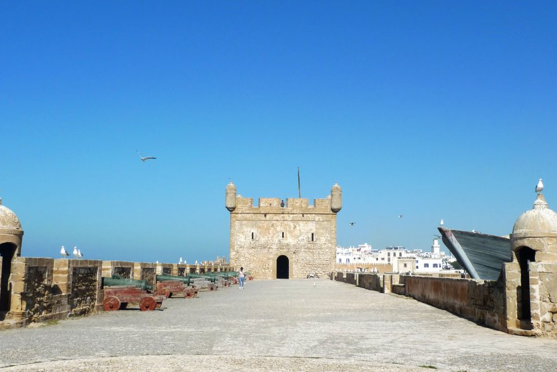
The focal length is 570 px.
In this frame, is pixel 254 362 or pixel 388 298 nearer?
pixel 254 362

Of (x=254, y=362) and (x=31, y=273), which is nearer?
(x=254, y=362)

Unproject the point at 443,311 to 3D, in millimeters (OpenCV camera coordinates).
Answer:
(3547, 2709, 12416)

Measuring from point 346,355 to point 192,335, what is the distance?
260 cm

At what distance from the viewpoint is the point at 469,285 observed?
11.1m

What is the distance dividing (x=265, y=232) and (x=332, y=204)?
17.6 ft

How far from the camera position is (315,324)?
9.76 m

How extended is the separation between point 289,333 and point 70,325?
12.2 ft

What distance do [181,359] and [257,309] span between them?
6.76 m

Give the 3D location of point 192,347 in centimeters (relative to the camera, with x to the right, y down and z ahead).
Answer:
(-106, 200, 703)

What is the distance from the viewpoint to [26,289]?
9.08m

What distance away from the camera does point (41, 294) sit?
9702 mm

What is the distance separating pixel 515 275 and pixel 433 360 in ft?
11.4

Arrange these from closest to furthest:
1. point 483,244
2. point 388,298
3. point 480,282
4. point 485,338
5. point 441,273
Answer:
point 485,338 < point 480,282 < point 388,298 < point 483,244 < point 441,273

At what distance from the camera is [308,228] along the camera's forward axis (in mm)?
42348

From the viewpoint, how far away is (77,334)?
26.8ft

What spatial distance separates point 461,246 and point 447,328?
1180 centimetres

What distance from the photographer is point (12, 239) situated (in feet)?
30.8

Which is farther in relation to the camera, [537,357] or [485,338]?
[485,338]

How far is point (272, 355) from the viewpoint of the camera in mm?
6423

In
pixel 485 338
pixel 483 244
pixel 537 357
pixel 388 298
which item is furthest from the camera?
pixel 483 244

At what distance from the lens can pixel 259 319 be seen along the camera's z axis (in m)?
10.6

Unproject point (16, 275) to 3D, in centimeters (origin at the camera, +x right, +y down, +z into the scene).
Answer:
(-421, 144, 904)
